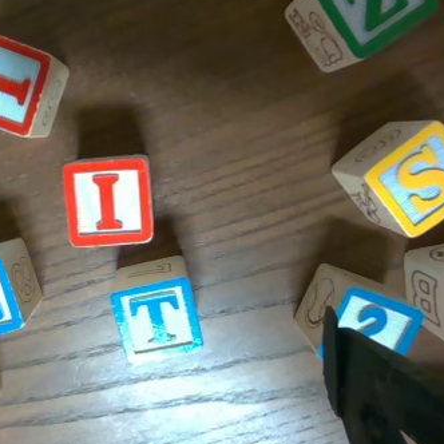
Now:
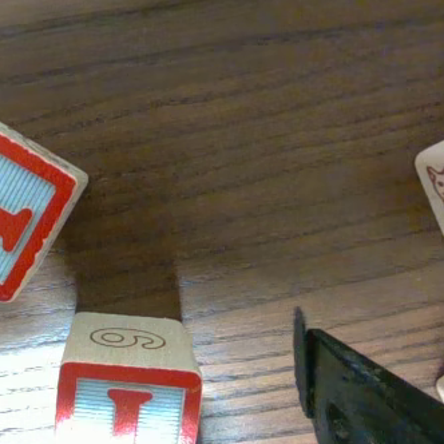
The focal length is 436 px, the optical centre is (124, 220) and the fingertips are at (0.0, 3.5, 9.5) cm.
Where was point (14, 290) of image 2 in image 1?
[29, 127]
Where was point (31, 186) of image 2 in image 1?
[27, 65]
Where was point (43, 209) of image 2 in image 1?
[36, 77]
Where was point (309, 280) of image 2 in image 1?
[227, 113]
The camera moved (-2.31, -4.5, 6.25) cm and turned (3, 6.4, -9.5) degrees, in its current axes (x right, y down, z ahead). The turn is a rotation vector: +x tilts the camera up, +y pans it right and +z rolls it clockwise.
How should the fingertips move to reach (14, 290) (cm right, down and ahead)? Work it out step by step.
In image 1: (29, 127)
Lens distortion: small
Corrected for the turn = (29, 127) rotated by (-3, -6.4, 9.5) degrees = (-7, 130)
Disparity in y = 130 - 290 = -160 px
Pixels from centre = 130 - 220 = -90 px
Depth = (focal length * move down - pixels from centre * move ahead) / disparity = (436 * (-4.5) - (-90) * 6.25) / (-160) = (-1962 - (-562.5)) / (-160) = -1399.5 / (-160) = 8.7 cm
Right of the camera = (x - centre x) * depth / focal length = (14 - 124) * 8.7 / 436 = -2.2 cm
Down from the camera = (y - centre y) * depth / focal length = (290 - 220) * 8.7 / 436 = 1.4 cm
From the fingertips = (right, down, depth) - fingertips = (-2.2, 1.4, 8.7) - (0.0, 3.5, 9.5) = (-2.2, -2.1, -0.8) cm
Would closing now pinch that exact spot? no
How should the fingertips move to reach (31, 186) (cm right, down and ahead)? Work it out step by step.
In image 1: (27, 65)
Lens distortion: small
Corrected for the turn = (27, 65) rotated by (-3, -6.4, 9.5) degrees = (3, 68)
Disparity in y = 68 - 186 = -118 px
Pixels from centre = 68 - 220 = -152 px
Depth = (focal length * move down - pixels from centre * move ahead) / disparity = (436 * (-4.5) - (-152) * 6.25) / (-118) = (-1962 - (-950)) / (-118) = -1012 / (-118) = 8.6 cm
Right of the camera = (x - centre x) * depth / focal length = (31 - 124) * 8.6 / 436 = -1.8 cm
Down from the camera = (y - centre y) * depth / focal length = (186 - 220) * 8.6 / 436 = -0.7 cm
From the fingertips = (right, down, depth) - fingertips = (-1.8, -0.7, 8.6) - (0.0, 3.5, 9.5) = (-1.8, -4.2, -0.9) cm
Would closing now pinch that exact spot? no
